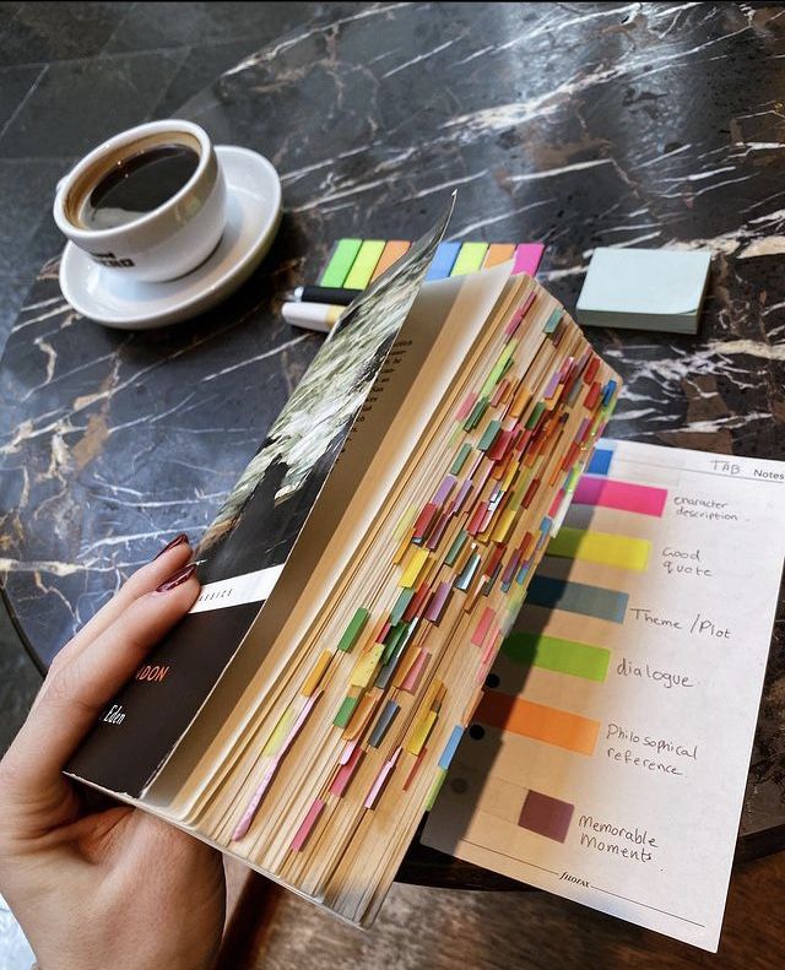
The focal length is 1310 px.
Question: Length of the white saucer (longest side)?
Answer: 15.1 centimetres

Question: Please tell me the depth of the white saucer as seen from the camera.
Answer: 86.5 centimetres

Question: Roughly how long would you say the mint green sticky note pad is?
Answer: 7.3 centimetres

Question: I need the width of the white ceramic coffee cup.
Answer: 10.8 centimetres

